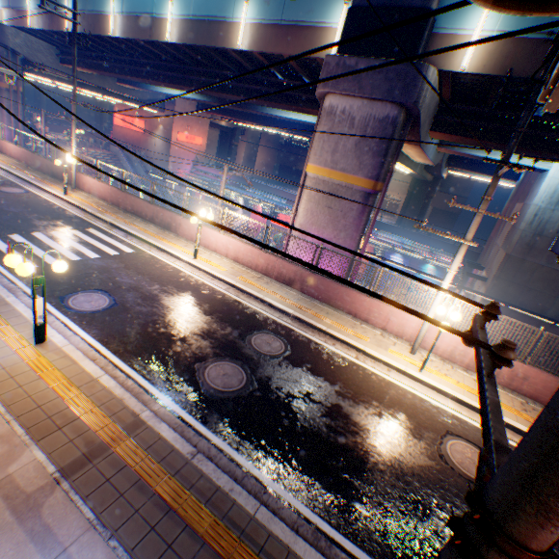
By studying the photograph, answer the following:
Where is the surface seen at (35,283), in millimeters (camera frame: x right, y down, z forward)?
(-5109, 83, 6367)

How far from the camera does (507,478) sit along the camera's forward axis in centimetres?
108

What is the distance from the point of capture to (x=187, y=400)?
686 centimetres

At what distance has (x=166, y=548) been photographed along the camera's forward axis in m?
4.24

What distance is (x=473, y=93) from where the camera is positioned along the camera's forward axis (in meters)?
12.9

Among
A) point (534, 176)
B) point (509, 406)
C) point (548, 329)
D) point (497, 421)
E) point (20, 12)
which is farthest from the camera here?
point (20, 12)

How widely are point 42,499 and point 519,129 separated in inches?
494

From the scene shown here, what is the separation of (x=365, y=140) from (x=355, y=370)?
8791mm

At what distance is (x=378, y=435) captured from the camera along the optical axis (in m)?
7.35

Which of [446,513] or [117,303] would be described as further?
[117,303]

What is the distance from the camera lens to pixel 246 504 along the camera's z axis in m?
5.01

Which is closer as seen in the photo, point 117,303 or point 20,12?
point 117,303

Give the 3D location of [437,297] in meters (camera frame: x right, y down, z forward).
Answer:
(5.07, 0.56, 10.04)

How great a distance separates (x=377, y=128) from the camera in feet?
38.9

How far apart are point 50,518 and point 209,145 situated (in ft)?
171

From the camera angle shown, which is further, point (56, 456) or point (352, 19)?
point (352, 19)

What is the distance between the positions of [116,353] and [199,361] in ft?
6.71

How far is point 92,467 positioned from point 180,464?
136cm

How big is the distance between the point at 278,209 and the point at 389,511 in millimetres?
22662

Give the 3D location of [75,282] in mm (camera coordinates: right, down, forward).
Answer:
(-6703, 99, 10030)

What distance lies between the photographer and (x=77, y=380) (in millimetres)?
6342

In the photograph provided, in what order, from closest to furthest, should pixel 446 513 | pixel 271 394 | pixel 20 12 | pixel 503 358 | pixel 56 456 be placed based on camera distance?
pixel 503 358
pixel 56 456
pixel 446 513
pixel 271 394
pixel 20 12

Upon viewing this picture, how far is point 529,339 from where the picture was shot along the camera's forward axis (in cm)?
964
